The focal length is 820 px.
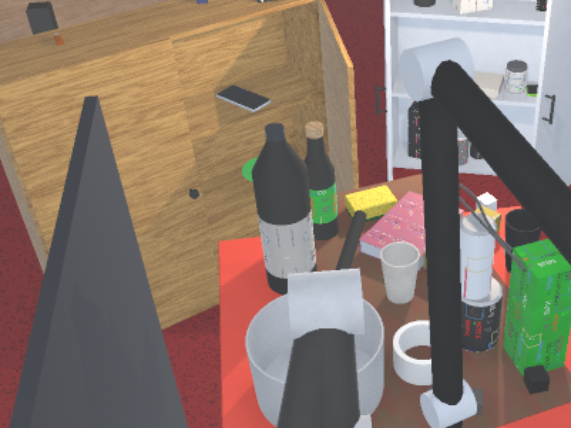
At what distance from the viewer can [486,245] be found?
115.2 centimetres

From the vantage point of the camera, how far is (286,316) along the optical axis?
4.227 feet

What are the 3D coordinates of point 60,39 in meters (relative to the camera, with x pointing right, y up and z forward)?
(-0.533, 0.421, 2.115)

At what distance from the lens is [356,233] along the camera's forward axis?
1338 mm

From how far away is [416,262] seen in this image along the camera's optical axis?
133.5 centimetres

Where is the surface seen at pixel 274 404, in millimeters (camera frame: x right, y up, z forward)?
(-15, -272, 1174)

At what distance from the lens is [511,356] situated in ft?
4.117

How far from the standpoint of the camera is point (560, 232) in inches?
24.40

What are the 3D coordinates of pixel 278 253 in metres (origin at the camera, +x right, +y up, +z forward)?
(-0.010, -0.067, 1.381)

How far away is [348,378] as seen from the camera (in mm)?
919

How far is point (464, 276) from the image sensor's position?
1.196m

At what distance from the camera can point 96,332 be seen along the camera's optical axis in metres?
1.174
